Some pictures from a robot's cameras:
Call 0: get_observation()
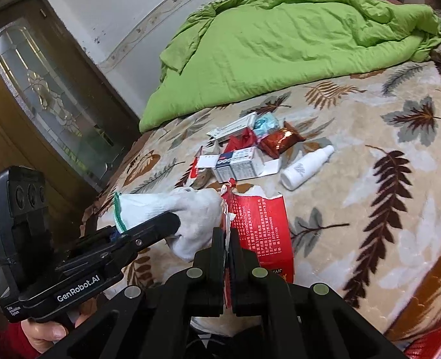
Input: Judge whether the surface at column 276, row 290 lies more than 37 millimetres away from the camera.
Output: yes
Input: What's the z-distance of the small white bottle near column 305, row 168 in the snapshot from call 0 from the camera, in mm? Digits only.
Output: 249
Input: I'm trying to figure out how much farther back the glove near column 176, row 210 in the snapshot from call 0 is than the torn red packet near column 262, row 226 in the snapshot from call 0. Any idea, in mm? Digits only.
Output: 28
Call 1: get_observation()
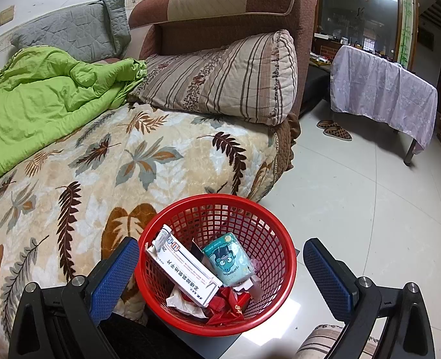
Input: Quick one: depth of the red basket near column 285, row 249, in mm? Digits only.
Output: 248
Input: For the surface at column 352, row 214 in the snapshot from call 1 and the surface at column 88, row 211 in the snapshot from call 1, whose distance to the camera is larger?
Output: surface at column 352, row 214 in the snapshot from call 1
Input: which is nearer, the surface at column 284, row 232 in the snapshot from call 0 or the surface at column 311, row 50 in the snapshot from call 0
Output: surface at column 284, row 232 in the snapshot from call 0
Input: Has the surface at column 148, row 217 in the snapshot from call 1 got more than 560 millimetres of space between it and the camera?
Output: no
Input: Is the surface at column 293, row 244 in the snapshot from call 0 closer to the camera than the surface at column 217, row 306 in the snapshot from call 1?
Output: yes
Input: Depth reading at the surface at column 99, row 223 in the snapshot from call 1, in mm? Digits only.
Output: 268
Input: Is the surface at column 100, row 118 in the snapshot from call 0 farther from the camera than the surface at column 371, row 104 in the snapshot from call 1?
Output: no
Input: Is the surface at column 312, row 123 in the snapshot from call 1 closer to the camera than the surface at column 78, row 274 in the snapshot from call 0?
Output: no
